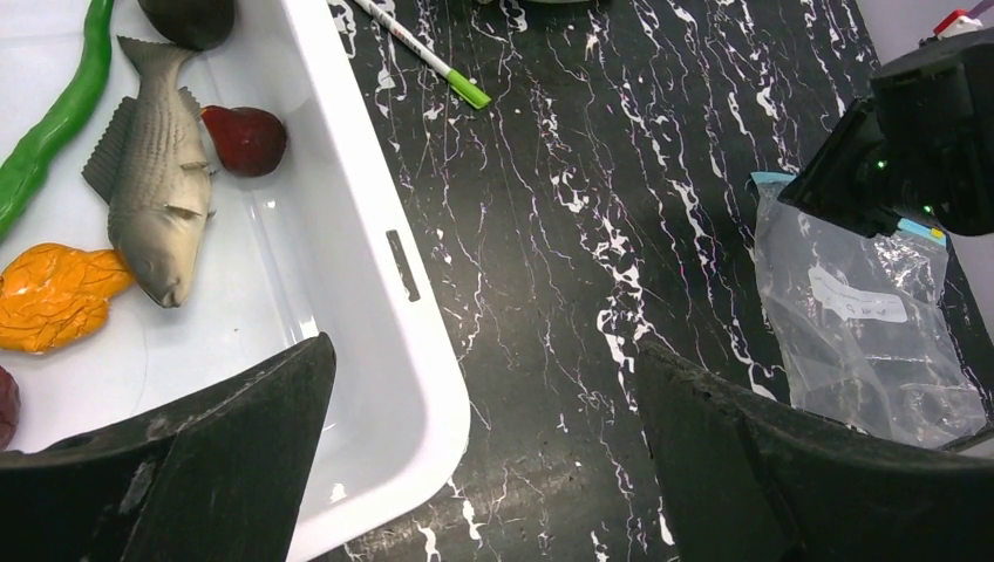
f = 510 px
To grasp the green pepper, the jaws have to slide left.
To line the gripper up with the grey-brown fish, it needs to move 216 mm to the left.
